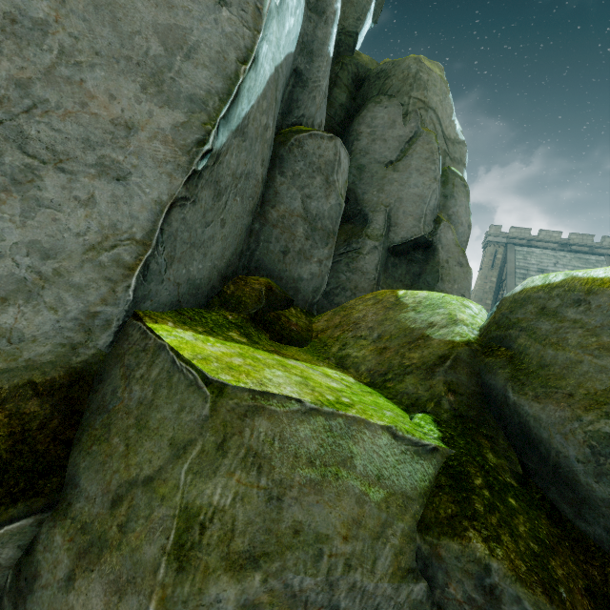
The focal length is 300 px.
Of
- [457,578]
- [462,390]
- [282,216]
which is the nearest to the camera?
[457,578]

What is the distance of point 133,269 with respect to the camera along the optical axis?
282 cm

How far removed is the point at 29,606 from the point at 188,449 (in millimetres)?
1132

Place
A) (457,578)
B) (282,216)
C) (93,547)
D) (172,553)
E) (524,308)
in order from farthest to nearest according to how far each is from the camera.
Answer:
(282,216)
(524,308)
(457,578)
(93,547)
(172,553)

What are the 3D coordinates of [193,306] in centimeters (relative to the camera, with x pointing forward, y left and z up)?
(402, 148, -2)

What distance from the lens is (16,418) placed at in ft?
7.36

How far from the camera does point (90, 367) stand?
2646mm

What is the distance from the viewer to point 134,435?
2088mm

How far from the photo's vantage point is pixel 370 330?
15.2 ft

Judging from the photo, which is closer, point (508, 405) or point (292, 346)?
point (508, 405)

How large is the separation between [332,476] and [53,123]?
369cm

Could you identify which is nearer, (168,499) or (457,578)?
(168,499)

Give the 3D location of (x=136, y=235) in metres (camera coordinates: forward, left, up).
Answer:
(2.88, 1.59, 0.65)

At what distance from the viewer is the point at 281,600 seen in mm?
1672

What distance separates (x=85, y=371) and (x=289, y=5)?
5.28 meters

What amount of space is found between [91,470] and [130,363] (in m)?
0.80

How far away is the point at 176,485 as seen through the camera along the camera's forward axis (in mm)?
1786

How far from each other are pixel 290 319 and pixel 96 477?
3389 mm

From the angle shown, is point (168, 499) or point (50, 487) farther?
point (50, 487)

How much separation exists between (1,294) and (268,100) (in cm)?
375

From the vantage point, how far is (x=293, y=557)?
5.67ft

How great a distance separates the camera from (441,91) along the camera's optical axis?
8508 mm

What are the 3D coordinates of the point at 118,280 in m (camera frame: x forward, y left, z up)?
(2.78, 1.70, 0.22)
